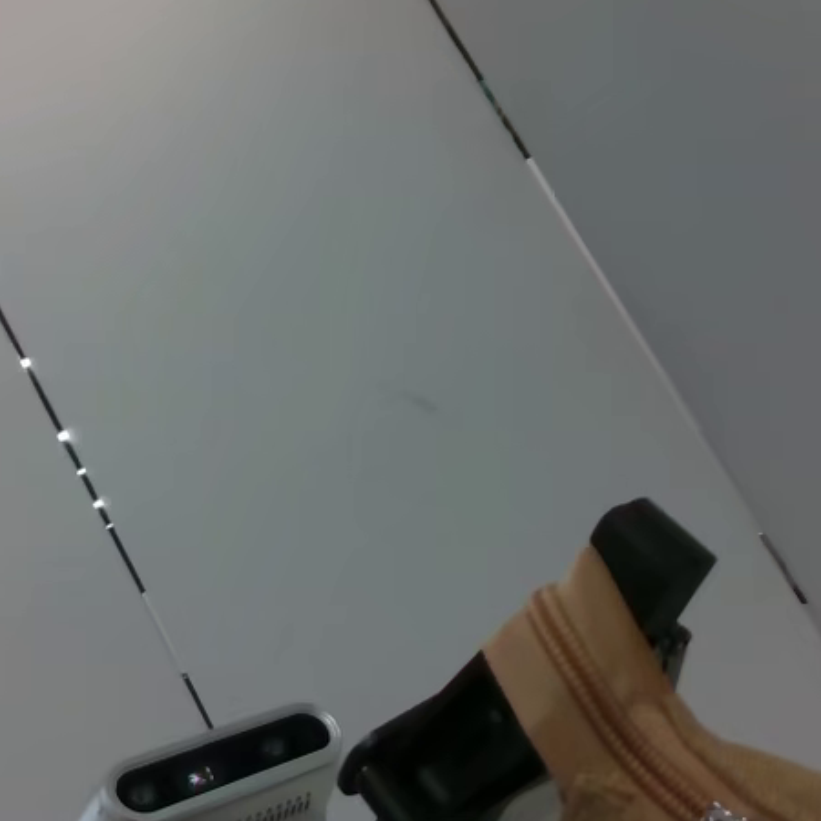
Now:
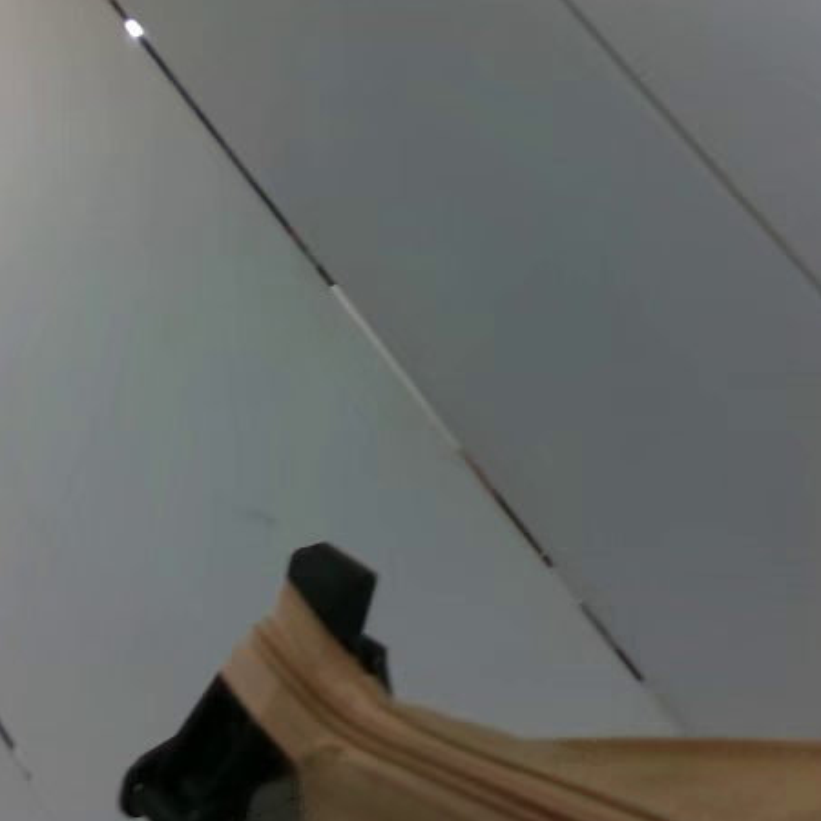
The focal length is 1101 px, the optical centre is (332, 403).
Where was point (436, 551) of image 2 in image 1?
[606, 462]
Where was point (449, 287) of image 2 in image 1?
[661, 173]
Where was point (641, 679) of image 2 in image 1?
[817, 624]
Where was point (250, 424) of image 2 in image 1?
[420, 306]
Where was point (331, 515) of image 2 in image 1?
[495, 411]
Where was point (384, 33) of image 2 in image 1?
out of view
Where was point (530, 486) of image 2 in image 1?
[721, 403]
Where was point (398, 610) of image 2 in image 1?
[557, 519]
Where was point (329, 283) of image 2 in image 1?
[520, 161]
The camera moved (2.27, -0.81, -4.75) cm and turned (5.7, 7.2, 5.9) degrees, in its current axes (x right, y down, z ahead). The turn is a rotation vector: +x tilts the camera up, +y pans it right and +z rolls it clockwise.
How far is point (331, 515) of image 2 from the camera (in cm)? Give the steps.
In image 1: (495, 411)
Lens distortion: small
Without the rotation = (495, 411) rotated by (-5.7, -7.2, -5.9) degrees = (362, 511)
Shift in x = 362 - 331 = 31 px
Pixels from centre = 362 - 332 = 30 px
Depth = (focal length * move right - pixels from centre * move ahead) / shift = (1101 * 2.27 - 30 * (-4.75)) / 31 = (2499.27 - (-142.5)) / 31 = 2641.77 / 31 = 85.2 cm
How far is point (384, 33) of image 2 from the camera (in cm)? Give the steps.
In image 1: out of view, so can't triangulate
Depth by eye ~ 70.7 cm
